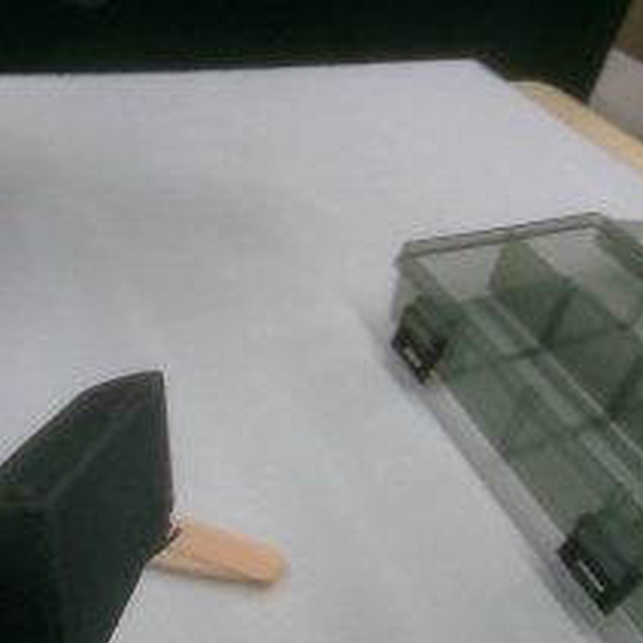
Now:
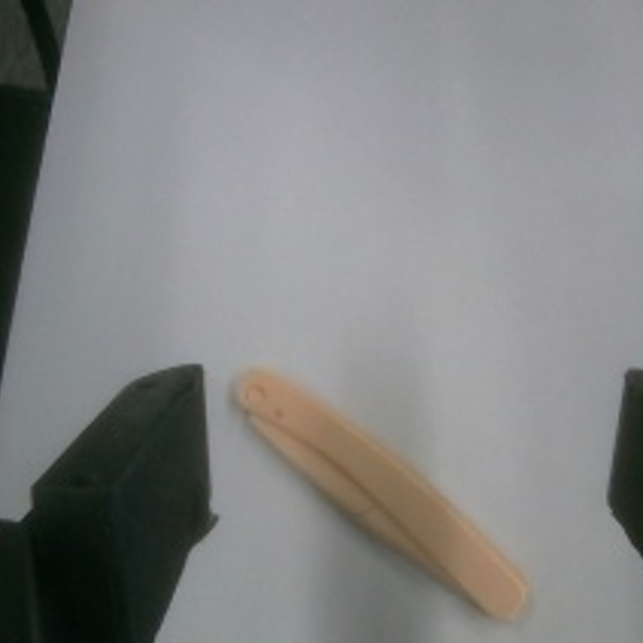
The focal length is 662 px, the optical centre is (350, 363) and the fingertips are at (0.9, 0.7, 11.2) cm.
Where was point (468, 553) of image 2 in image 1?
[225, 546]
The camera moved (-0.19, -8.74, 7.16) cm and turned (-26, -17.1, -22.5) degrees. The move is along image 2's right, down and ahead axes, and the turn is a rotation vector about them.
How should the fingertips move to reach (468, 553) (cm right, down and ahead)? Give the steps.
Match in image 1: (225, 546)
Lens distortion: small
Without the rotation = (225, 546) rotated by (26, 17.1, 22.5) degrees = (423, 223)
Disparity in y = 223 - 553 = -330 px
Pixels from centre = 223 - 363 = -140 px
Depth = (focal length * move down - pixels from centre * move ahead) / disparity = (662 * (-8.74) - (-140) * 7.16) / (-330) = (-5785.88 - (-1002.4)) / (-330) = -4783.48 / (-330) = 14.5 cm
Right of the camera = (x - centre x) * depth / focal length = (468 - 350) * 14.5 / 662 = 2.6 cm
Down from the camera = (y - centre y) * depth / focal length = (553 - 363) * 14.5 / 662 = 4.2 cm
From the fingertips = (right, down, depth) - fingertips = (2.6, 4.2, 14.5) - (0.9, 0.7, 11.2) = (1.7, 3.5, 3.3) cm
If I closed now, would that point be between the fingertips? no
